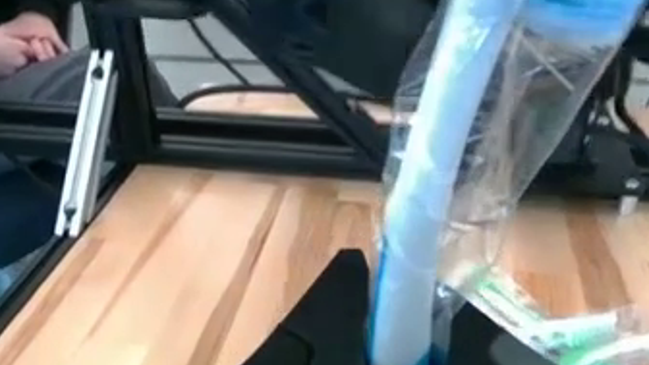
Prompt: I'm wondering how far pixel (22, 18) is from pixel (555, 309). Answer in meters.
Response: 1.106 meters

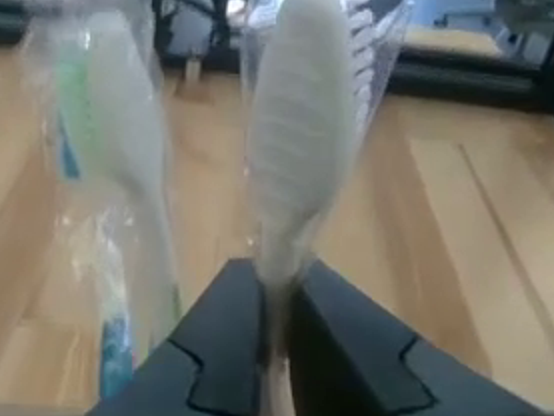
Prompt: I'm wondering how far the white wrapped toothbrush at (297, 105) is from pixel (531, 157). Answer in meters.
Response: 0.450 meters

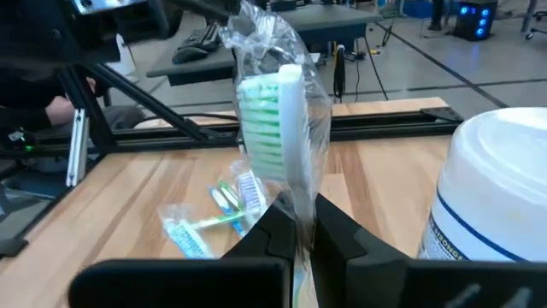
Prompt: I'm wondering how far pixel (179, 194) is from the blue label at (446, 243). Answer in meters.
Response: 0.406 meters

